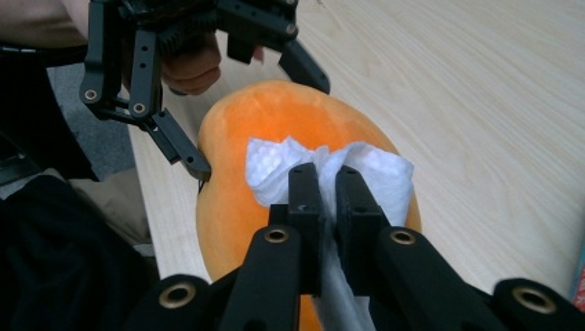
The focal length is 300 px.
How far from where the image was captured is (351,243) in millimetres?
75

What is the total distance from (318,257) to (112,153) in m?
1.28

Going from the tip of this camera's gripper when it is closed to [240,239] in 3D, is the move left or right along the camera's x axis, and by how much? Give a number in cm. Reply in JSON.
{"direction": "left", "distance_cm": 2.9}

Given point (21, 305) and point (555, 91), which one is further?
point (555, 91)

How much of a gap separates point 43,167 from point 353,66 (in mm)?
456

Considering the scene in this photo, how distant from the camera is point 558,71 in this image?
0.940 ft

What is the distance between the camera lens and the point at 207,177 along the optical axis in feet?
0.50

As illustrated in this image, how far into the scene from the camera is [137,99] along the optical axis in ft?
0.49

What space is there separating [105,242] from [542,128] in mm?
387

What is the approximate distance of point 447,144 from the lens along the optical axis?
0.25 m

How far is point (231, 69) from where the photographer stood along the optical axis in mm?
325

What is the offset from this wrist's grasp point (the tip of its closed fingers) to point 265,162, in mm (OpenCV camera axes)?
(-19, -8, 5)

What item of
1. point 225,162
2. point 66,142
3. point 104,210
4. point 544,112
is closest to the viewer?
point 225,162

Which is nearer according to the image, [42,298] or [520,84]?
[42,298]

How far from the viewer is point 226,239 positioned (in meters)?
0.12

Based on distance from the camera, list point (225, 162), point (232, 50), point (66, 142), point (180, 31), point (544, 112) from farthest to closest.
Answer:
point (66, 142)
point (544, 112)
point (232, 50)
point (180, 31)
point (225, 162)

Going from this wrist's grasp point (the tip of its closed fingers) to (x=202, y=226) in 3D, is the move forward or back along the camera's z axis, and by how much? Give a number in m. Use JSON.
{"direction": "forward", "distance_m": 0.035}

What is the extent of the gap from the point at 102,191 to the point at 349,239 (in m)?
0.35

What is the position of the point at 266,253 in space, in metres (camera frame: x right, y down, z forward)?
(-0.005, 0.018, 0.063)

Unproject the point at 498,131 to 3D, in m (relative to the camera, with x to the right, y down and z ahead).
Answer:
(0.175, -0.028, 0.252)

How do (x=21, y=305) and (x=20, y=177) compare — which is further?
(x=20, y=177)

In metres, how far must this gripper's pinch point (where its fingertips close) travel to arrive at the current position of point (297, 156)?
0.01

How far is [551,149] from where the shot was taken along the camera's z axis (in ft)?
0.78

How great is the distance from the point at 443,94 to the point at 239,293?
0.29 meters

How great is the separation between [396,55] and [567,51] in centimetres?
16.7

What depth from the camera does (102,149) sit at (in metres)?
1.16

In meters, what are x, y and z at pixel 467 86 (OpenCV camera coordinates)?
(0.166, -0.075, 0.284)
